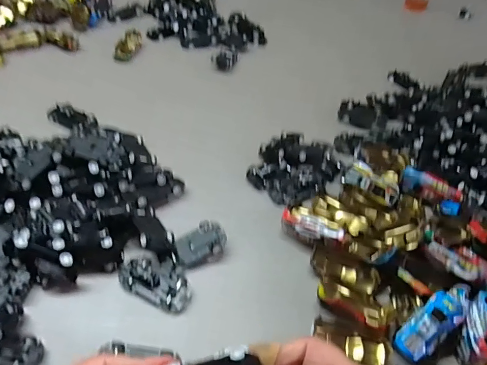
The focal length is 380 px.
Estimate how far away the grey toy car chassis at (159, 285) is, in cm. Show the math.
Edges: (121, 264), (191, 300)
Real size: about 6.9 cm
Apparent size = sqrt((191 - 121)^2 + (300 - 264)^2) = 79 px
Distance from the camera = focal length * real size / apparent size = 380 * 6.9 / 79 = 33.2 cm
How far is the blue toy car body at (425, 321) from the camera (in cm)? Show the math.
Edges: (463, 290), (401, 355)
Real size: about 7.5 cm
Apparent size = sqrt((463 - 401)^2 + (355 - 290)^2) = 90 px
Distance from the camera = focal length * real size / apparent size = 380 * 7.5 / 90 = 31.7 cm
